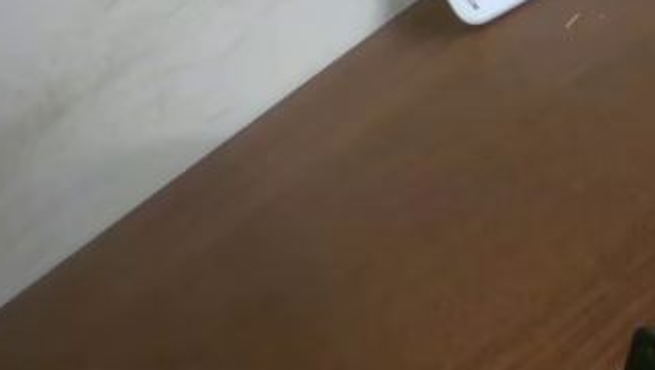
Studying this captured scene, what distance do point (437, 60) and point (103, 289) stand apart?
1.110 ft

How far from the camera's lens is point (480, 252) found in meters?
0.348

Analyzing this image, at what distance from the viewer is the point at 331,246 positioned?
42.6cm

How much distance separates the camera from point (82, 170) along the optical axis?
2.079 ft

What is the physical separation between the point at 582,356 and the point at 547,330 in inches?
0.83

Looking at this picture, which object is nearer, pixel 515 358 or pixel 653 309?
pixel 653 309

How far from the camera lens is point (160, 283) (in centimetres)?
51.9

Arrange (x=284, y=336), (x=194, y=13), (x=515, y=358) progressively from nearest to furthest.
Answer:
(x=515, y=358), (x=284, y=336), (x=194, y=13)

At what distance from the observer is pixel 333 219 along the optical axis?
0.445 metres

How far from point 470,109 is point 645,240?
171 millimetres

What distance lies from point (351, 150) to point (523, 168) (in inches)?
6.03

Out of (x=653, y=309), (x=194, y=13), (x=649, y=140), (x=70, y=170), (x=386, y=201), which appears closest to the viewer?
(x=653, y=309)

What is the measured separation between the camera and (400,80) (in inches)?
20.73

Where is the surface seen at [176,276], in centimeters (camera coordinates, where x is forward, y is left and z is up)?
(51.2, 11.7, -7.0)

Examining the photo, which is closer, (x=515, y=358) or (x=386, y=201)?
(x=515, y=358)

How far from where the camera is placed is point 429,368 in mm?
315

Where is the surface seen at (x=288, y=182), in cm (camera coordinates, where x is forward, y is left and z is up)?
(51.5, 3.1, 0.2)

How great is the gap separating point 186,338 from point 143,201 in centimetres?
24.8

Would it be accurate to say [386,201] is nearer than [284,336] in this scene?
No

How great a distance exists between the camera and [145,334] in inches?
18.75

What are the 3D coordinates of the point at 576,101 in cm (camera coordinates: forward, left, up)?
(38.8, -14.4, 4.9)

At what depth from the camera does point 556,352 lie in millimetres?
283

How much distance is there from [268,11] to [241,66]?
0.190ft
